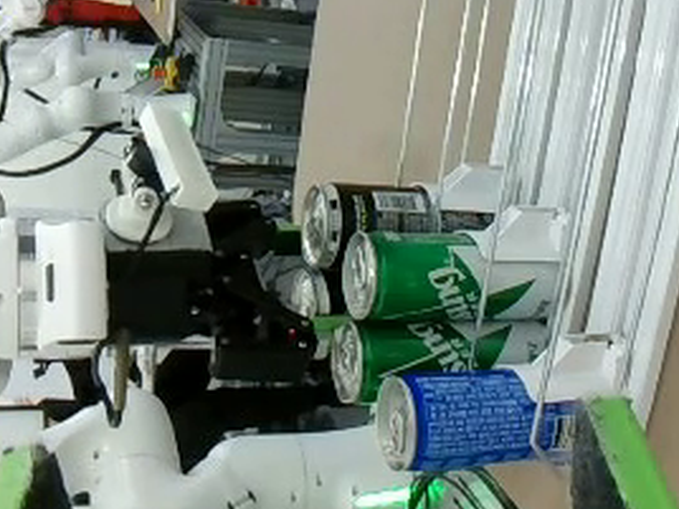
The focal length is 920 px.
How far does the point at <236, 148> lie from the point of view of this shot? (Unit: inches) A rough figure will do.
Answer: The depth is 106 inches.
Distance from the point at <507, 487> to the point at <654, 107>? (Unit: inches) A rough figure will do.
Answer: Looks like 12 inches.
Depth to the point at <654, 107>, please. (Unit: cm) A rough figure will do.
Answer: 49 centimetres or so.
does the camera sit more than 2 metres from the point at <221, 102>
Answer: yep
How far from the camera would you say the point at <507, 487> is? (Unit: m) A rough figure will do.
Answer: Depth: 0.65 metres.
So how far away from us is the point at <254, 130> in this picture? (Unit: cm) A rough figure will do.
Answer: It's roughly 276 centimetres from the lens.
